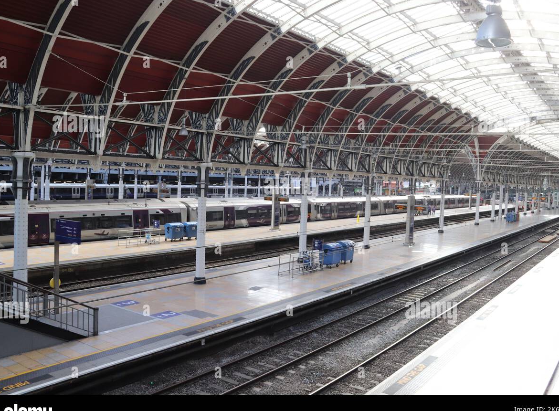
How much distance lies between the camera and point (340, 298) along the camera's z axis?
55.8 feet

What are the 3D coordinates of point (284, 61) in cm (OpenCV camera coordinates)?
(21, -609, 1880)

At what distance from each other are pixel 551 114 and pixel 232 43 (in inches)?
1128

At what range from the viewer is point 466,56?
23345 mm

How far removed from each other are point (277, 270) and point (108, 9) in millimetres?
12590

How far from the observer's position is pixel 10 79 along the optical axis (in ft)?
41.9

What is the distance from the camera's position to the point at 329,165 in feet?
87.4

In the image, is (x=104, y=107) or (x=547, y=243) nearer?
(x=104, y=107)

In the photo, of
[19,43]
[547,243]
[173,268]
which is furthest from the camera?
[547,243]

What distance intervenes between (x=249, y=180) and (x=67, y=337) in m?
59.2

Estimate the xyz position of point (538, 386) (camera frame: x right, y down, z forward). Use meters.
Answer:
(4.44, 3.11, 7.49)

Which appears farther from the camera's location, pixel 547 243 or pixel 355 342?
pixel 547 243

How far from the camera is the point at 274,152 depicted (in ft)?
73.2

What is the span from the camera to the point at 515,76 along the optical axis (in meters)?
25.9

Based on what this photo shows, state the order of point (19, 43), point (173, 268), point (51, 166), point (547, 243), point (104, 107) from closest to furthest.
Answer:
1. point (19, 43)
2. point (104, 107)
3. point (173, 268)
4. point (51, 166)
5. point (547, 243)

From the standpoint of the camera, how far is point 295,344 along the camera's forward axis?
12998 mm

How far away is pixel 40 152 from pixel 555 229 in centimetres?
5798

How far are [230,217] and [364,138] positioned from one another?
11516 millimetres

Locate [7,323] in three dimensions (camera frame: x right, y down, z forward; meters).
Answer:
(-6.22, 2.71, 10.30)

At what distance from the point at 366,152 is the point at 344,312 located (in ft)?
47.9

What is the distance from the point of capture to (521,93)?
95.6 feet

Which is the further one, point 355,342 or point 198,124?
point 198,124

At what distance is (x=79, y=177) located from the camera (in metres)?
52.3
